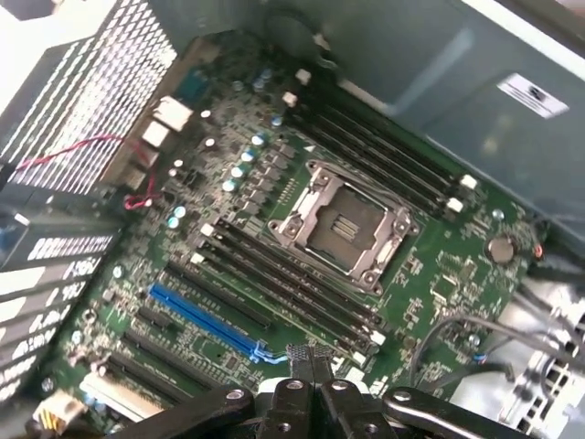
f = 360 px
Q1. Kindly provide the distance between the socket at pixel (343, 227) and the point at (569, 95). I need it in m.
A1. 0.160 meters

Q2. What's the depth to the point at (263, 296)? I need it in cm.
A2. 27.9 centimeters

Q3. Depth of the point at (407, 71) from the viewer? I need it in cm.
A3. 22.3 centimeters

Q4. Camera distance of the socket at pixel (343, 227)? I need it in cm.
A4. 28.3 centimeters

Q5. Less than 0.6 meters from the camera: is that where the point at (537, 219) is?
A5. Yep

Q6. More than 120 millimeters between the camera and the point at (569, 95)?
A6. Yep

